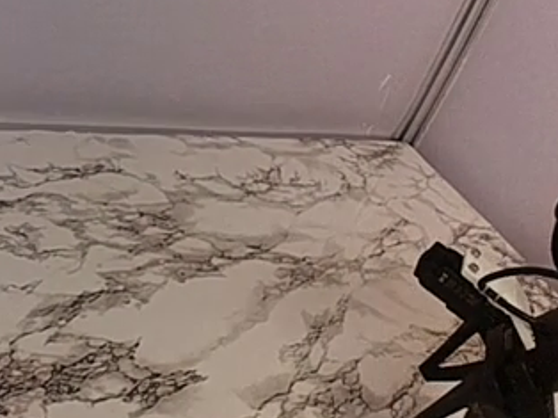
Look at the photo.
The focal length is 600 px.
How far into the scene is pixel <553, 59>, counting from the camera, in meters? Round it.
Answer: around 0.81 m
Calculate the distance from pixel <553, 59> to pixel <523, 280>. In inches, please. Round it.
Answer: around 13 in
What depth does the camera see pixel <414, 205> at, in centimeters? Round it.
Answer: around 81 cm
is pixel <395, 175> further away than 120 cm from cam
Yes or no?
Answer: no
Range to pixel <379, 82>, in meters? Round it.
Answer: around 0.89 m
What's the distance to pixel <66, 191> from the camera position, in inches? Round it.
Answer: around 21 in
